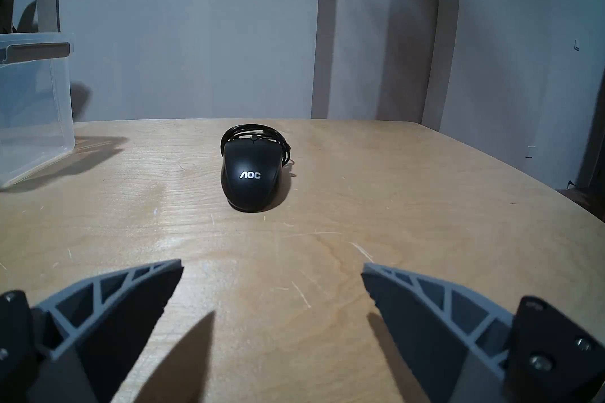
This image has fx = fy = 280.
Input: How far should the jaws open to grab the black mouse?
Output: My estimate is 53 millimetres.
